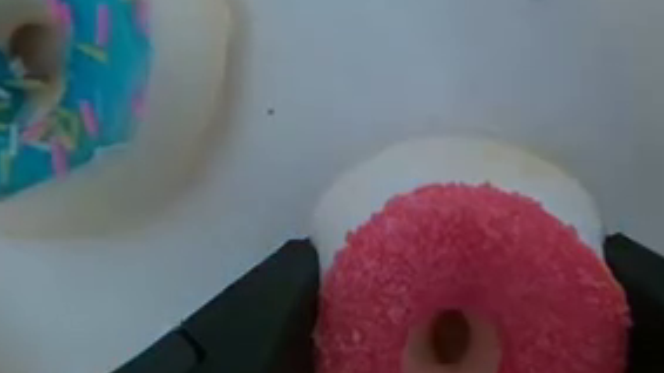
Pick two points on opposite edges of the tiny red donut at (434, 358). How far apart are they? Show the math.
Physical size ≈ 3.5 cm
Endpoints: (317, 355), (622, 363)
Size in the image = √((622 − 317)² + (363 − 355)²) = 305 px
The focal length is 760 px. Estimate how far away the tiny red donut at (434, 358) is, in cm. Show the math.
Depth = focal length × physical size ÷ size in the image = 760 × 3.5 ÷ 305 = 8.7 cm
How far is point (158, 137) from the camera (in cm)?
10.2
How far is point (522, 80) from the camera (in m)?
0.103
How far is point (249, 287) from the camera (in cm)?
8.7
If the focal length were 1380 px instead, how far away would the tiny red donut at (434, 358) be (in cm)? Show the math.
Depth = focal length × physical size ÷ size in the image = 1380 × 3.5 ÷ 305 = 15.8 cm
